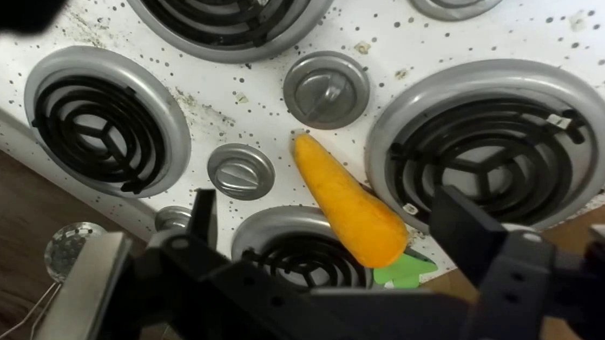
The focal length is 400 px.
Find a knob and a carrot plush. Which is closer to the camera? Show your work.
Knob: pixel (326, 90), depth ≈ 23.7 cm
Carrot plush: pixel (351, 205), depth ≈ 27.0 cm
Depths: 23.7 < 27.0
Answer: knob
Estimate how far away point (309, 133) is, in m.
0.278
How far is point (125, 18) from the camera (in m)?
0.259
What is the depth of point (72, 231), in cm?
29.1
